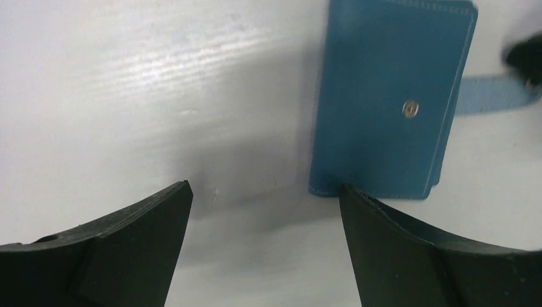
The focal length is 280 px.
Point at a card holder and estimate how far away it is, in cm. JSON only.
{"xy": [397, 41], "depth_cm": 13.6}
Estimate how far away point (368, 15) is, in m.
0.131
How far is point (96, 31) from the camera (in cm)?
13.4
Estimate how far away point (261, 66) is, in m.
0.146
